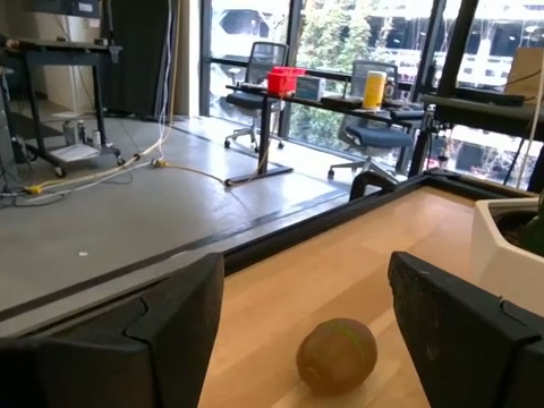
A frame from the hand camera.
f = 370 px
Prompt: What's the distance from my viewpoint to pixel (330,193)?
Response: ~2.99 meters

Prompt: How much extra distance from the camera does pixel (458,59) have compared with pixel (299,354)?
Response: ~0.76 meters

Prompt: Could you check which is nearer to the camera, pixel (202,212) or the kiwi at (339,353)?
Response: the kiwi at (339,353)

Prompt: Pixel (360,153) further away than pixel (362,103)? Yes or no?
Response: yes

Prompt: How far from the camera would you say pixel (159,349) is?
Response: ~0.06 meters

